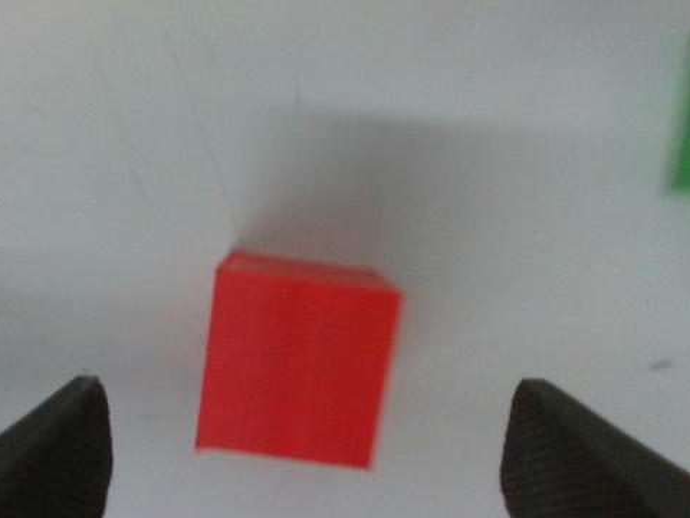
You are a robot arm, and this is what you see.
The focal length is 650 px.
- fingers to the red cube how far
(in inches)
= 2.1
